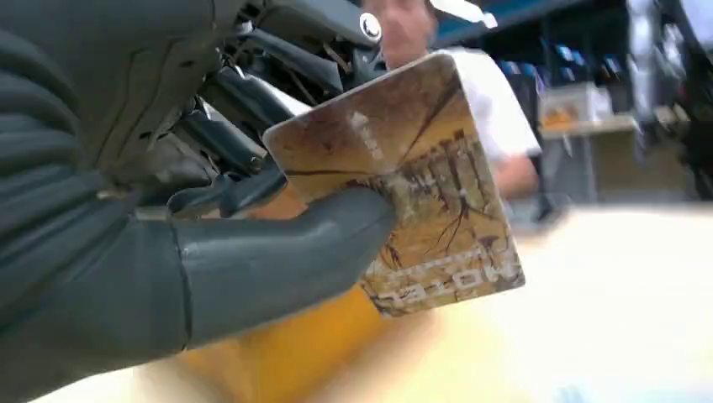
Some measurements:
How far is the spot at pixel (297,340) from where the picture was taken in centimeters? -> 21.2 cm
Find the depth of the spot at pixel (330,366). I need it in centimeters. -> 22.4 cm
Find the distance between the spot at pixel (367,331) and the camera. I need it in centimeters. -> 24.8 cm
